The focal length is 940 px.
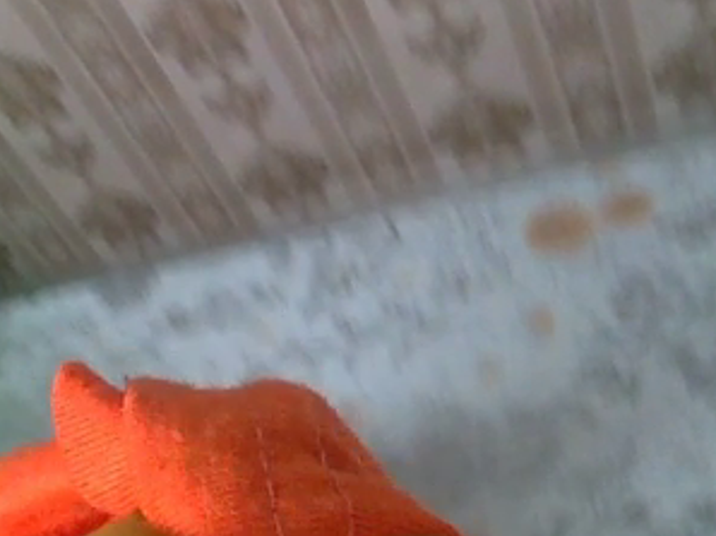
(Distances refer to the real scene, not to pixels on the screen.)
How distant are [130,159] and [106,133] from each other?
0.03m

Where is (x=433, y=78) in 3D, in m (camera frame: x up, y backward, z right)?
(0.120, -0.597, 0.047)

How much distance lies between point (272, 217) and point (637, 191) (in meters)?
0.25

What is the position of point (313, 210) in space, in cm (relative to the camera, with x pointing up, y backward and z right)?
(4.3, -69.2, -3.4)

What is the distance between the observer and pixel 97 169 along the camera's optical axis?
67.0cm

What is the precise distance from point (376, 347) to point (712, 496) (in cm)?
19.7

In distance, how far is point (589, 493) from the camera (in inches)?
18.65

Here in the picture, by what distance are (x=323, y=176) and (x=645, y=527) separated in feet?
1.04

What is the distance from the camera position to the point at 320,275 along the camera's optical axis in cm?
62.7

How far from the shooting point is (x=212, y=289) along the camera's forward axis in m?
0.66

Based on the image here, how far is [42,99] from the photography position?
0.62 metres

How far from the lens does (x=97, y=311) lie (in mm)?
685

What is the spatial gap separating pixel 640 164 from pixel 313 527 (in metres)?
0.55

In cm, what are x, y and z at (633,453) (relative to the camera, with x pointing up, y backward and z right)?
(-8.7, -47.9, 12.9)

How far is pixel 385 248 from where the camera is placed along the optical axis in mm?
621

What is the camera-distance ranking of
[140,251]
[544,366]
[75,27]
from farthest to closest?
[140,251] → [75,27] → [544,366]

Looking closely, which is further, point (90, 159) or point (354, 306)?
point (90, 159)

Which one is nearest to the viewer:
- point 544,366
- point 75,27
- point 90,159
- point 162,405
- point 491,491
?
point 162,405

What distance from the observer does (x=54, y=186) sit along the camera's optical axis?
2.246ft

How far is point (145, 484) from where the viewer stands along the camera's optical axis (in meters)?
0.08

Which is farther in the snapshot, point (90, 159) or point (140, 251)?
point (140, 251)

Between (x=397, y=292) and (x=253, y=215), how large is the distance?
6.09 inches

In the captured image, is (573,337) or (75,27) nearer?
(573,337)
